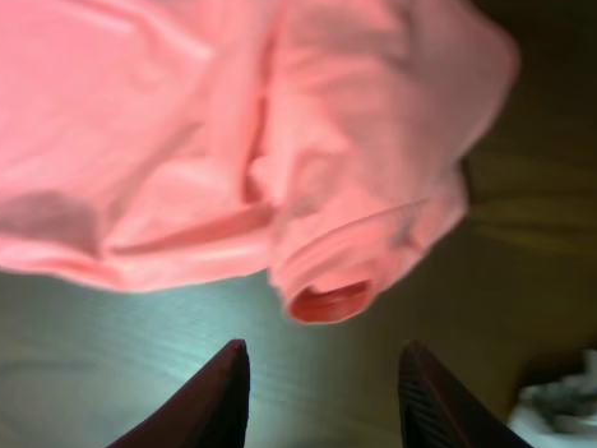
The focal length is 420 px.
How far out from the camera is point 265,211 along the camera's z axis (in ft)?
0.853

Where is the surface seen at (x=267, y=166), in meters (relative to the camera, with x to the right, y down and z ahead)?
(-0.018, -0.034, 0.247)

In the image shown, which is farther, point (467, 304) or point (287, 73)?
point (467, 304)

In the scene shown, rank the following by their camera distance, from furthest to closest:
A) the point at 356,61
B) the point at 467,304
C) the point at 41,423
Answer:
the point at 41,423, the point at 467,304, the point at 356,61

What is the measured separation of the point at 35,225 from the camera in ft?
0.950

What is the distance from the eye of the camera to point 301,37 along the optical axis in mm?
210

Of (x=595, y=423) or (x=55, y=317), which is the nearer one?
(x=595, y=423)

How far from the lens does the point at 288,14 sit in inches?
8.41

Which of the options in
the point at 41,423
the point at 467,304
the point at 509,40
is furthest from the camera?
the point at 41,423

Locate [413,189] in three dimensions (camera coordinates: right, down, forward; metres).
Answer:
(0.061, -0.018, 0.216)

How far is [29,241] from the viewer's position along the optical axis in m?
0.290

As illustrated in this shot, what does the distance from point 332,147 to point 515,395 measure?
0.233 meters

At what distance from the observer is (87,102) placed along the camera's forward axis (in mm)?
271

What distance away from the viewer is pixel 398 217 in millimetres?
219

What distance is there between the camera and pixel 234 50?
237 mm

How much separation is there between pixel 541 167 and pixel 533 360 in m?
0.139

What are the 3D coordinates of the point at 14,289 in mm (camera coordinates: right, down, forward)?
(-198, 46, 301)

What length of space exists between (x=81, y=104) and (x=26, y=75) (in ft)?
0.123

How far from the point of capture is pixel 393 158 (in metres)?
0.211

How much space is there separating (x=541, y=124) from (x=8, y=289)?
1.240 feet

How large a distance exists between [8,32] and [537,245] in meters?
0.367

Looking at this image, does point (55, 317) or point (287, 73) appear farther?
point (55, 317)

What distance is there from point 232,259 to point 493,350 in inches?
7.66
